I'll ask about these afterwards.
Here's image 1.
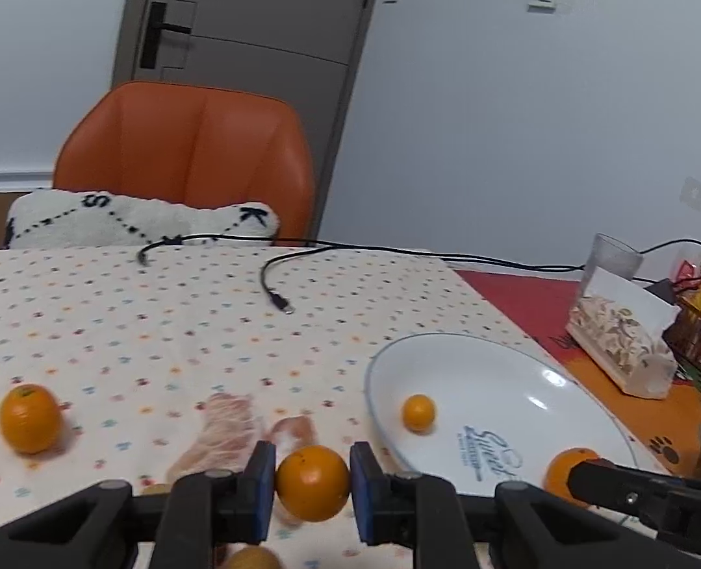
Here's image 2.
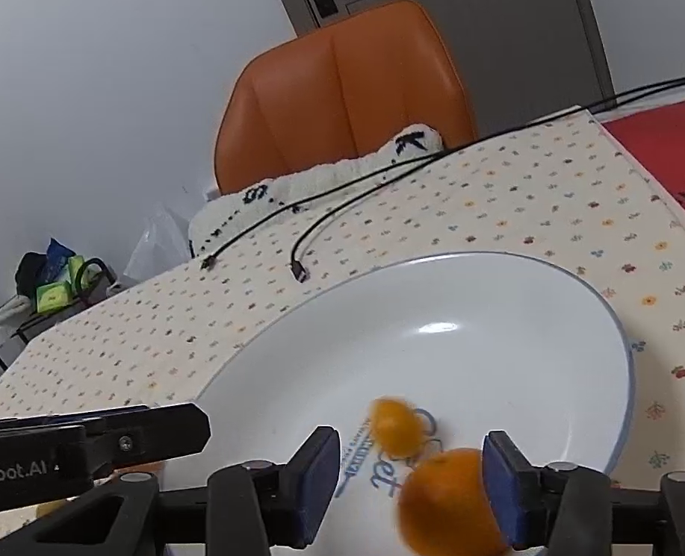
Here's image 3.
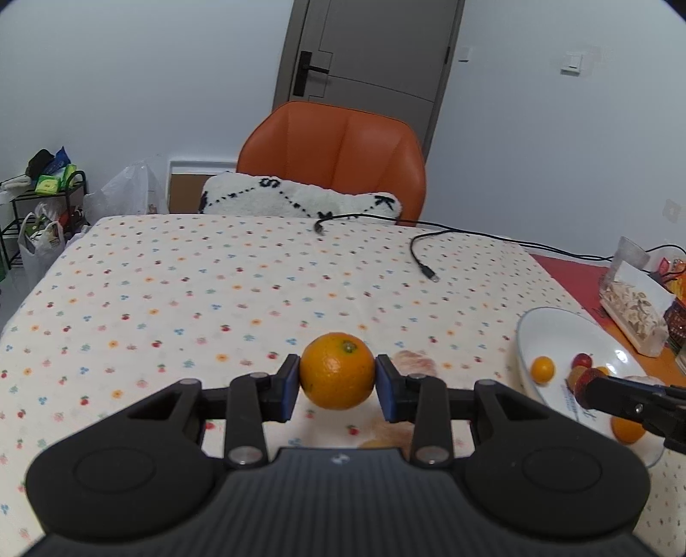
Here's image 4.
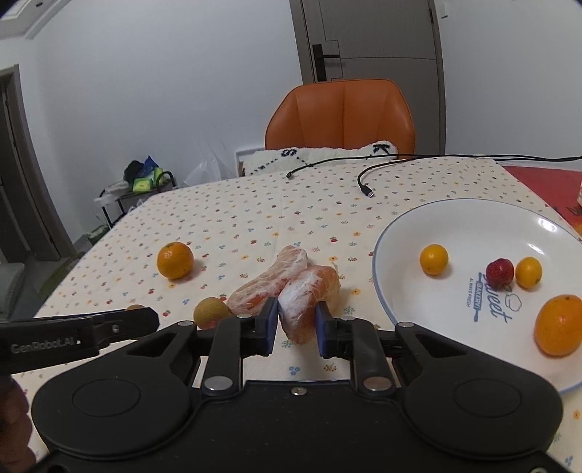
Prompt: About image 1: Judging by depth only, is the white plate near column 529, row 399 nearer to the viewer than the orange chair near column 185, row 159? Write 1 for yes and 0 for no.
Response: 1

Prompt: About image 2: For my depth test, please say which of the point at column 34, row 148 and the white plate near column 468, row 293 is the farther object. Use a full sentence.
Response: Given the point at column 34, row 148 and the white plate near column 468, row 293, the farther one from the lens is the point at column 34, row 148.

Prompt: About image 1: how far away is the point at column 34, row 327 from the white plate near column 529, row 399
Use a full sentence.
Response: Measured in 3D, the distance from the white plate near column 529, row 399 to the point at column 34, row 327 is 0.401 m.

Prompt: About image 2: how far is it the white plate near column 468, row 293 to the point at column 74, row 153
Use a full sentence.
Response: Going straight from the white plate near column 468, row 293 to the point at column 74, row 153 covers 1.894 m.

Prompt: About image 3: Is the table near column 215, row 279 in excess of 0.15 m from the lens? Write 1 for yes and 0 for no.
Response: 1

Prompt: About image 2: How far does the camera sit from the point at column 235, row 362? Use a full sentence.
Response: By my estimate, the point at column 235, row 362 is 0.297 m from the camera.

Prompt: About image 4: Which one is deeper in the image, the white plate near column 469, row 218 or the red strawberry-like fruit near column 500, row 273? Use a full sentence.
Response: Comparing how far the red strawberry-like fruit near column 500, row 273 and the white plate near column 469, row 218 are from the camera, the farther is the white plate.

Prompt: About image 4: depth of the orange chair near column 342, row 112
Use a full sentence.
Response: The orange chair near column 342, row 112 has a depth from the camera of 0.800 m.

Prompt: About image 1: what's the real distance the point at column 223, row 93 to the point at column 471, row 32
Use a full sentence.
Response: In the real scene, the point at column 223, row 93 and the point at column 471, row 32 are separated by 0.789 m, point to point.

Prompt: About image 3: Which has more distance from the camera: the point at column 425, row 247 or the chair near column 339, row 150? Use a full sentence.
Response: Between the chair near column 339, row 150 and the point at column 425, row 247, the greater distance from the camera belongs to the chair near column 339, row 150.

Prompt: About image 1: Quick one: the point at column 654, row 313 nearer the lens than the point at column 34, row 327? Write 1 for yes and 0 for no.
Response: 0

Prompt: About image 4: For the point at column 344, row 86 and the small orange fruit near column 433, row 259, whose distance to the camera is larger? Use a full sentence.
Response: Comparing how far the point at column 344, row 86 and the small orange fruit near column 433, row 259 are from the camera, the farther is the point at column 344, row 86.

